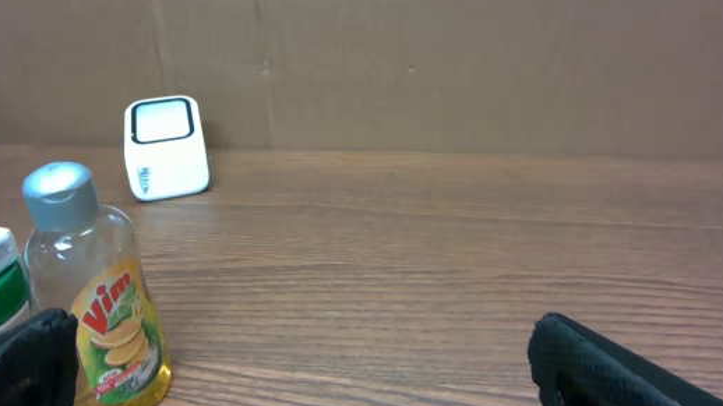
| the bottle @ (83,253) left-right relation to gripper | left |
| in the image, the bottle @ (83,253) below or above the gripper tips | above |
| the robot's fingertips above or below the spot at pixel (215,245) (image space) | below |
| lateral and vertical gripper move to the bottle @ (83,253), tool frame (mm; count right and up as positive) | [-119, -64] |
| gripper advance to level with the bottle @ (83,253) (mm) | 119 |
